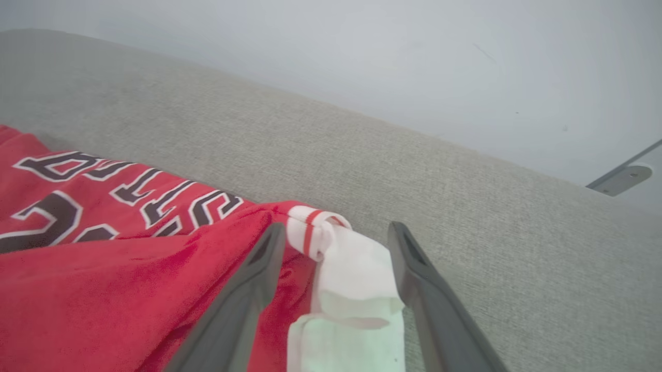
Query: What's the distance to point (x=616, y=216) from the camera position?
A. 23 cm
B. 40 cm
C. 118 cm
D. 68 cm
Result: A
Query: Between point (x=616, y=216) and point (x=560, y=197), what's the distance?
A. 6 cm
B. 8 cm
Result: A
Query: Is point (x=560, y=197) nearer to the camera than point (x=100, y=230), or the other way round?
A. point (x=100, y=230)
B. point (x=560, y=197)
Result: A
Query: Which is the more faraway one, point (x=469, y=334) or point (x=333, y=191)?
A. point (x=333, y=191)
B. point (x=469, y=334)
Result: A
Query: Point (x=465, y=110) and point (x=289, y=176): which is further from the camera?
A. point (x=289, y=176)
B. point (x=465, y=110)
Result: B
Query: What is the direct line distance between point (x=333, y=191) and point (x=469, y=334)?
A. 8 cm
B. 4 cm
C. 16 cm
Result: C
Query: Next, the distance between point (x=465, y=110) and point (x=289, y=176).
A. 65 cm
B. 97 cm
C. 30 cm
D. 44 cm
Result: C
